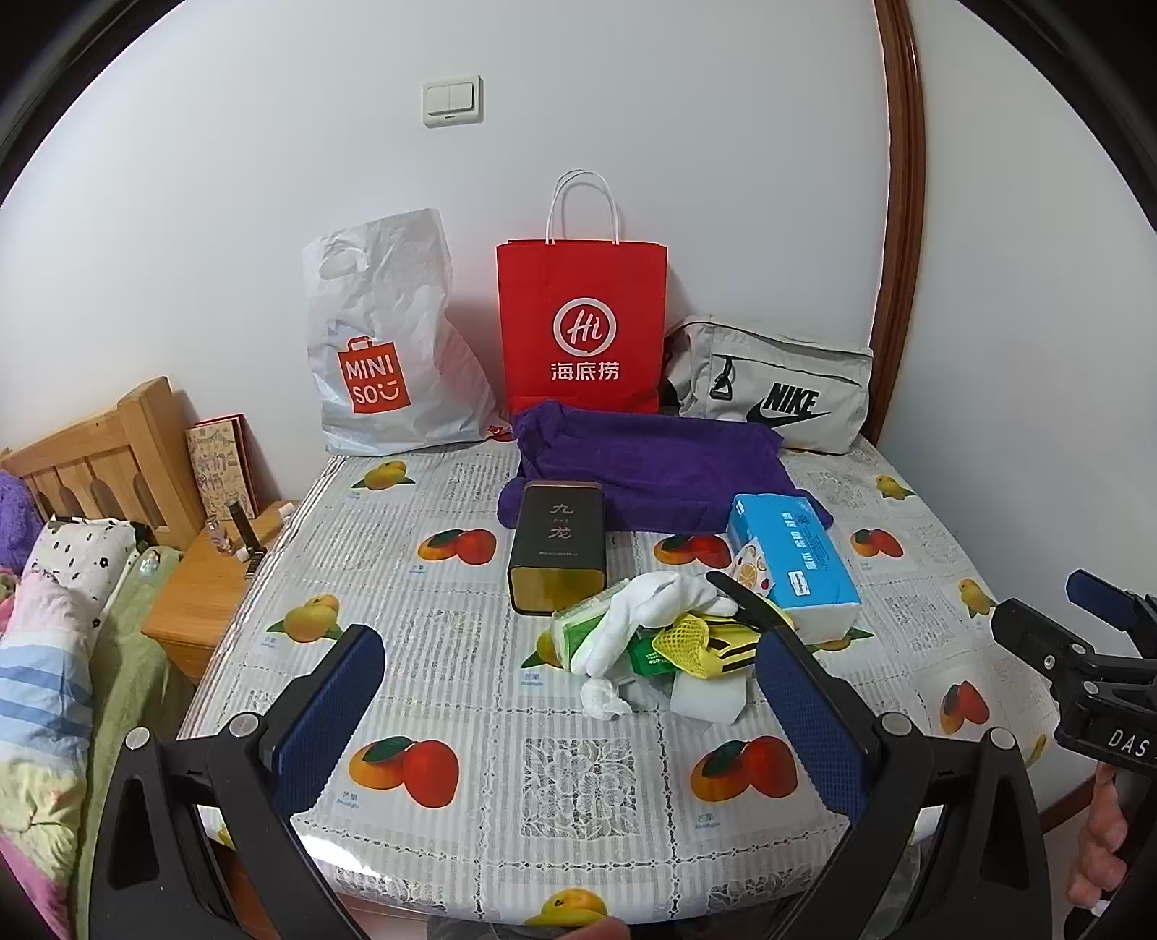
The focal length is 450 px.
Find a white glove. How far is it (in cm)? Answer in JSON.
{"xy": [652, 599], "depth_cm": 27.7}
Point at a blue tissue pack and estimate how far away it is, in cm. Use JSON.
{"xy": [785, 556], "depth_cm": 36.1}
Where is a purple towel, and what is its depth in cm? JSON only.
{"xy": [672, 474], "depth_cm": 55.7}
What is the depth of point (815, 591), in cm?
32.8
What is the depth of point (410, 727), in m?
0.29
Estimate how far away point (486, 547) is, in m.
0.46
